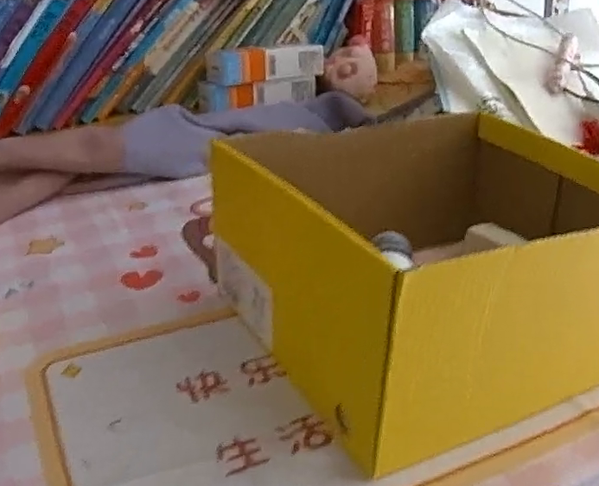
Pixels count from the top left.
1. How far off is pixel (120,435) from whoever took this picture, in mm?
roughly 331 millimeters
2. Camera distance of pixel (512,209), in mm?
roughly 506 millimeters
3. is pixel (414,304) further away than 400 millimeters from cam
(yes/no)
no
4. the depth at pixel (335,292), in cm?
roughly 30.5 centimeters
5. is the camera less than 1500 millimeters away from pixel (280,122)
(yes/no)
yes
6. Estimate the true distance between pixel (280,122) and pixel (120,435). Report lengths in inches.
roughly 20.7 inches
